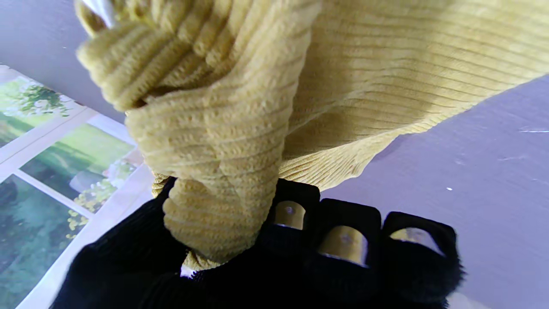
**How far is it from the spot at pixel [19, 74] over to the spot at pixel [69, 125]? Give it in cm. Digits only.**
24.8

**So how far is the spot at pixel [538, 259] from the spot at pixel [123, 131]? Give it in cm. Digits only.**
74.3

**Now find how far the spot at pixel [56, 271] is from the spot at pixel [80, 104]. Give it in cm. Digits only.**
38.5

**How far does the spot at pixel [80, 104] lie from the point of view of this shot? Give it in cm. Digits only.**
57.6

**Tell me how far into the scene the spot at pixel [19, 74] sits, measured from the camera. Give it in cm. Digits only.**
60.2

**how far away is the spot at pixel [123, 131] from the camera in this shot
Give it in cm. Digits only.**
55.7

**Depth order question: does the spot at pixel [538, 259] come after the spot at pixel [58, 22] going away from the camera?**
No

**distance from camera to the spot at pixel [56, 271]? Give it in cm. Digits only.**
42.6

